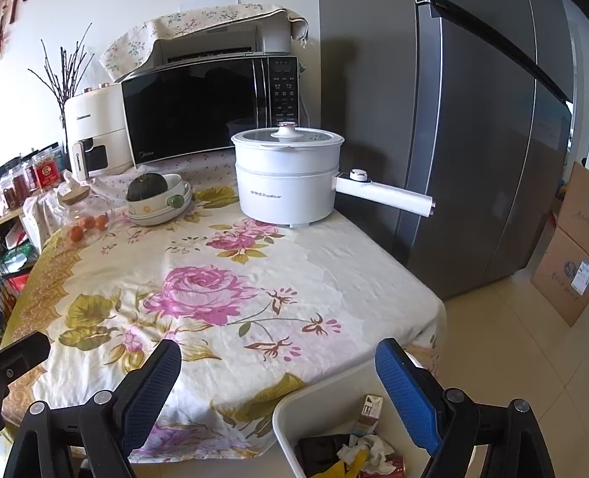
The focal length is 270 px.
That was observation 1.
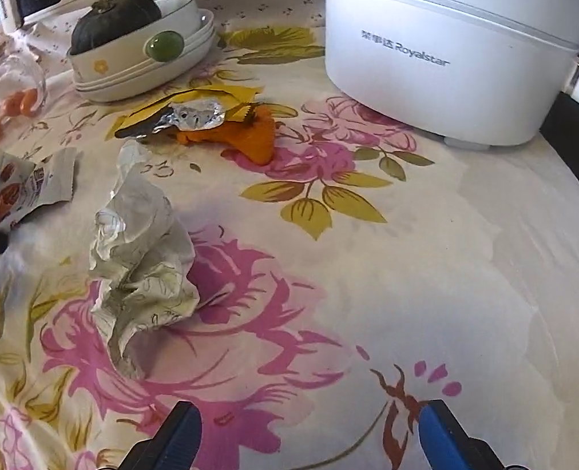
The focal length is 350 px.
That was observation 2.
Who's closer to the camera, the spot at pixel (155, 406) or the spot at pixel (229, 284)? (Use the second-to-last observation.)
the spot at pixel (155, 406)
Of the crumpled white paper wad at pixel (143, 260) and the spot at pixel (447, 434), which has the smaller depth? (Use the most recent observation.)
the spot at pixel (447, 434)
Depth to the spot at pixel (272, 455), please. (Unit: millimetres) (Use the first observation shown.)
401 millimetres
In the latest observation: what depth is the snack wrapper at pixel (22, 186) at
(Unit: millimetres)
247 millimetres
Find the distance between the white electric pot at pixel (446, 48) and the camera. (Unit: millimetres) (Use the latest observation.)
192 millimetres
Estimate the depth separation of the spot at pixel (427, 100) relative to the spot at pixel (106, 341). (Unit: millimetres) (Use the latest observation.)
94 millimetres
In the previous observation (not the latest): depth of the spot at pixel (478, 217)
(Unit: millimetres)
578 millimetres
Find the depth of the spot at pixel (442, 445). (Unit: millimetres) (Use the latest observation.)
80 millimetres
